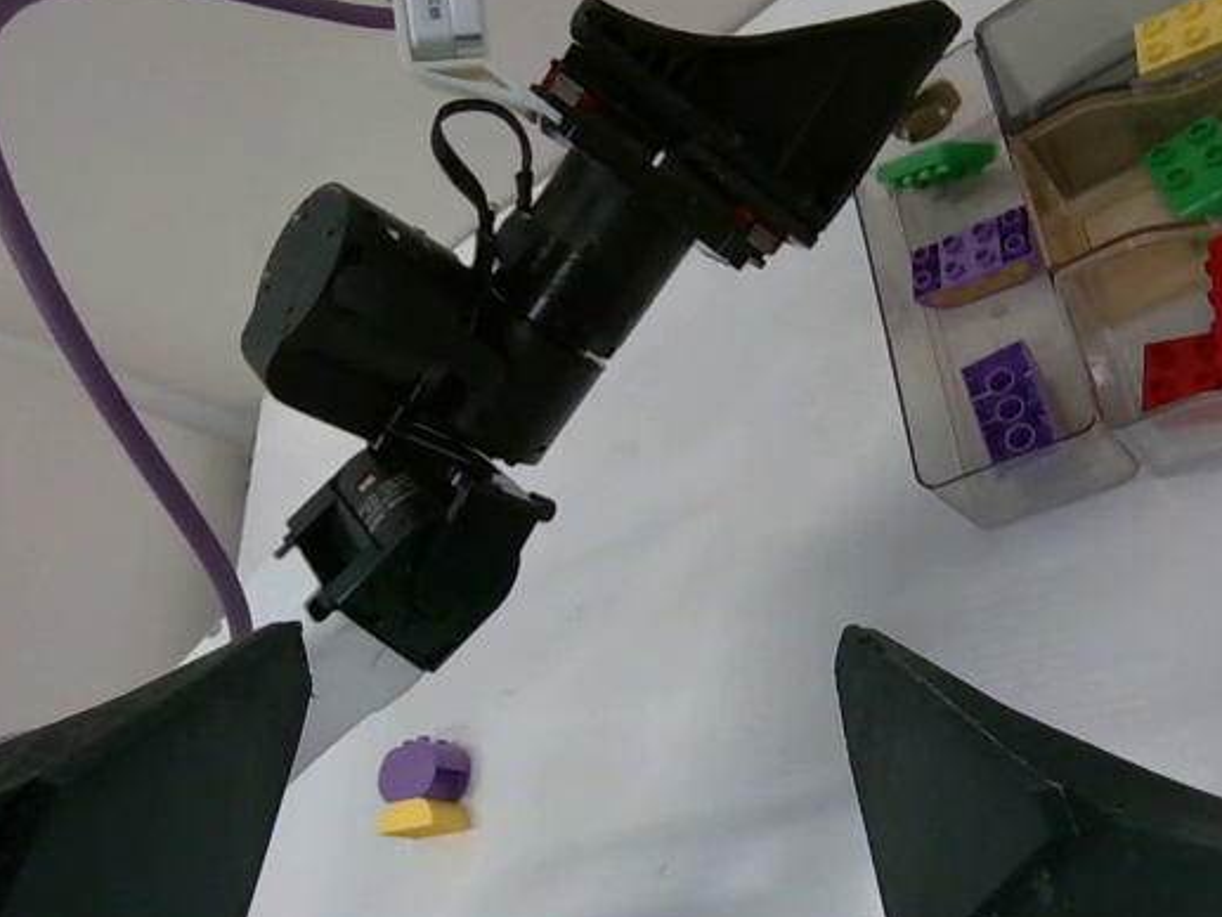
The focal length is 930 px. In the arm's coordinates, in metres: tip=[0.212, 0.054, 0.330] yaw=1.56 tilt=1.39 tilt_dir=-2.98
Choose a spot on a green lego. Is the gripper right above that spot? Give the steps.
Green lego: pixel (1206, 178)
Spot straight below the gripper: (1153, 841)
Error right in the image ≈ 0.090 m
Error up in the image ≈ 0.266 m
Image right, in the arm's axes = (cos(yaw), sin(yaw)) = (cos(1.56), sin(1.56)) = (0.011, 1.000)
Image up, in the arm's axes = (-sin(yaw), cos(yaw)) = (-1.000, 0.011)
Move = error right × image right + error up × image up = 0.090 × (0.011, 1.000) + 0.266 × (-1.000, 0.011) = (-0.265, 0.093) m
Goal = tip + move = (0.212, 0.054) + (-0.265, 0.093) = (-0.053, 0.147) m
Length of the move = √((-0.265)² + 0.093²) = 0.281 m
Lined up (within 0.02 m)? 0.281 ≥ 0.02, so no
